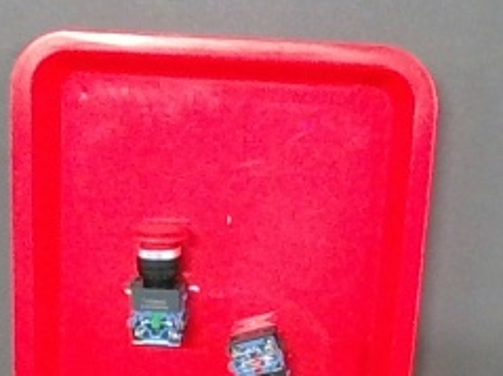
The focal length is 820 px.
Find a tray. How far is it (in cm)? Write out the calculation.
Position in the image: (274, 154)
Edge pixels: (14, 281), (420, 297)
Apparent span = sqrt((420 - 14)^2 + (297 - 281)^2) = 406 px
Actual span: about 26.9 cm
Depth = focal length * actual span / apparent span = 820 * 26.9 / 406 = 54.3 cm
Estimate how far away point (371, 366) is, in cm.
56.3
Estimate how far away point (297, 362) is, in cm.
56.6
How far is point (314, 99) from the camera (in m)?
0.525
